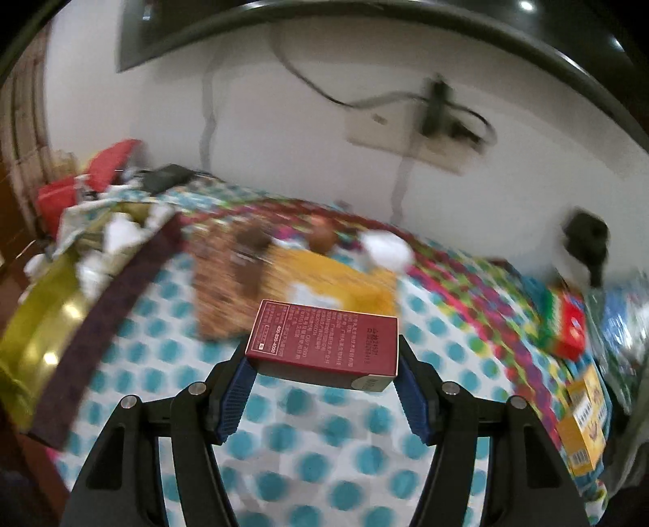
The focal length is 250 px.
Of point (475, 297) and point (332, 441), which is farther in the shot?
point (475, 297)

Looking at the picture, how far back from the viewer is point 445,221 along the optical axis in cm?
34.6

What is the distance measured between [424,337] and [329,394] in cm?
11.3

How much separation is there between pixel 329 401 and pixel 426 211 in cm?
30.2

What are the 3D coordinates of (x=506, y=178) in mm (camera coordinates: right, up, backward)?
(256, 135, -261)

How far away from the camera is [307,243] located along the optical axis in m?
0.290

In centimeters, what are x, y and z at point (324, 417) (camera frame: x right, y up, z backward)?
(0.1, -11.1, -17.2)

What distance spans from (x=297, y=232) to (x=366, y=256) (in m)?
0.116

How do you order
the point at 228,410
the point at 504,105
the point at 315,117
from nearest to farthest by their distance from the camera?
the point at 228,410 → the point at 504,105 → the point at 315,117

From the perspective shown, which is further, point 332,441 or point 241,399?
point 332,441

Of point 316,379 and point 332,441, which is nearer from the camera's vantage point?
point 316,379

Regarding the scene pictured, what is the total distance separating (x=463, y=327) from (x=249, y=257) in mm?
242

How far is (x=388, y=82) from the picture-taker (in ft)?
0.825

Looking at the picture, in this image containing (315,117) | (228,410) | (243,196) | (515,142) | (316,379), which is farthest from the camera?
(243,196)

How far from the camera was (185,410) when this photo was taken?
0.060 metres

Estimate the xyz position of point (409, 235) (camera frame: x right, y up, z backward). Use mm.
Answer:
(134, 62, -370)

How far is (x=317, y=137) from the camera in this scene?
0.346 meters

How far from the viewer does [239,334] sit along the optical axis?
0.221 m

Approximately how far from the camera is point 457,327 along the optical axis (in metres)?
0.245

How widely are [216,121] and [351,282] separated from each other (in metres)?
0.424

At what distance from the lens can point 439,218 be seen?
1.141ft

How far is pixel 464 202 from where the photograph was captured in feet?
1.029

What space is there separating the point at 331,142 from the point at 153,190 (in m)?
0.366
